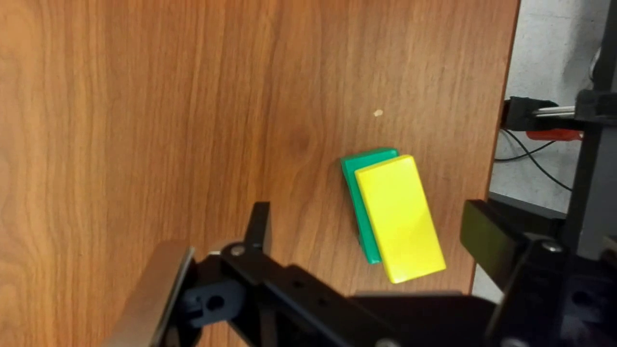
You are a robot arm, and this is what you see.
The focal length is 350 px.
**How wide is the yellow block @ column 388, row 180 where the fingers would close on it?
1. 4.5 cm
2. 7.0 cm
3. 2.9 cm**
3

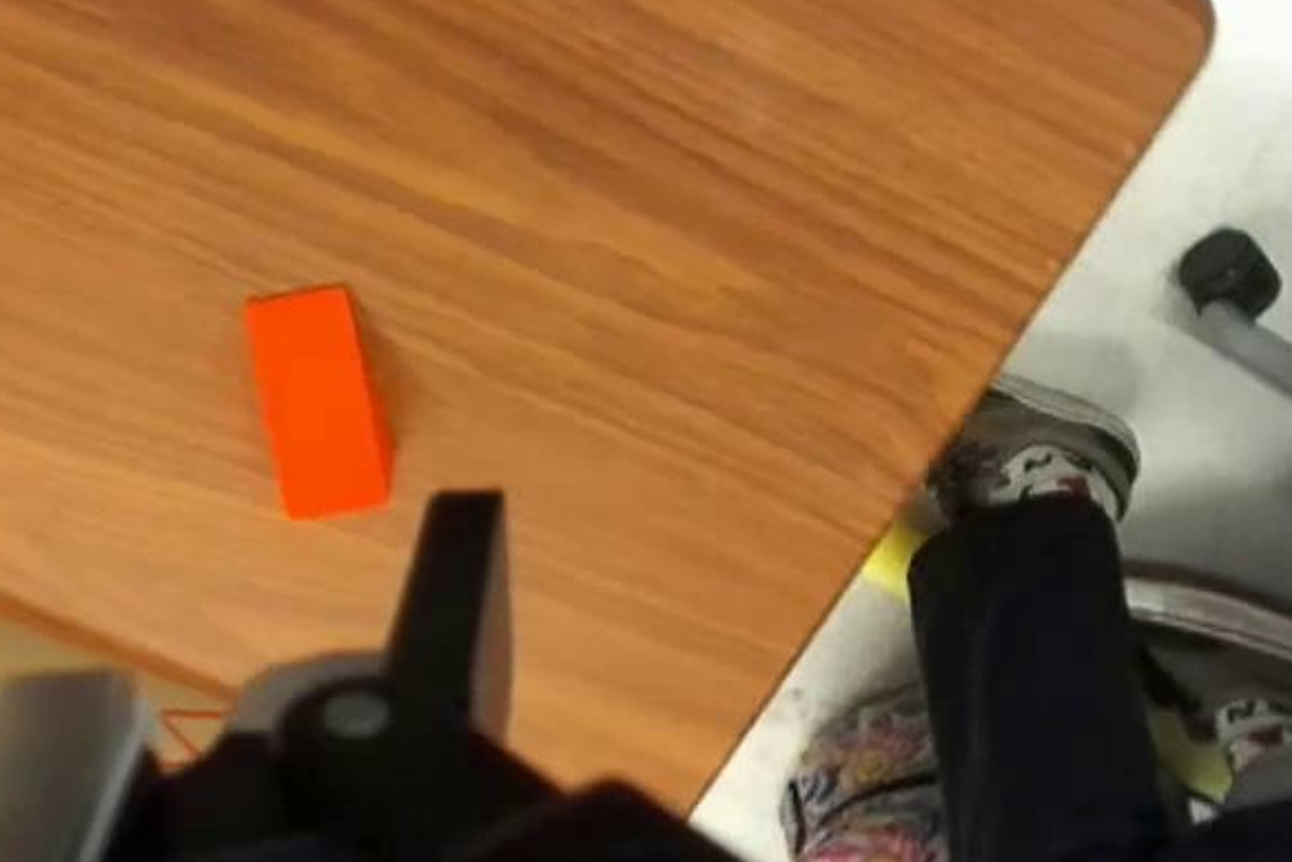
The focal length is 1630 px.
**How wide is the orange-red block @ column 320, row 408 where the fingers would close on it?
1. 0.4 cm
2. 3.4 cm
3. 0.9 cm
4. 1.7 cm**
2

